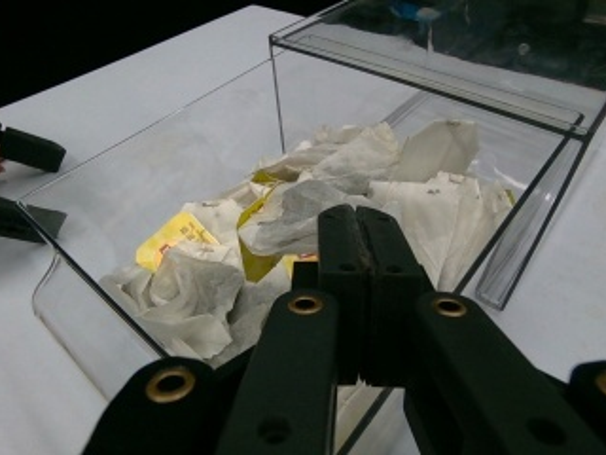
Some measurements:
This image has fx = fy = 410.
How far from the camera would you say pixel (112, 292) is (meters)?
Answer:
0.167 meters.
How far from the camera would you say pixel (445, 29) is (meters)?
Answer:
0.318 meters.
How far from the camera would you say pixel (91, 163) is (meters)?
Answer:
0.167 meters.
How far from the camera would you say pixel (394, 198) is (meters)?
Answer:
0.177 meters.
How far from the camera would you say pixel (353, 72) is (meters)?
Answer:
0.190 meters.
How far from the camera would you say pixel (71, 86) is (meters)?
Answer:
0.439 meters.
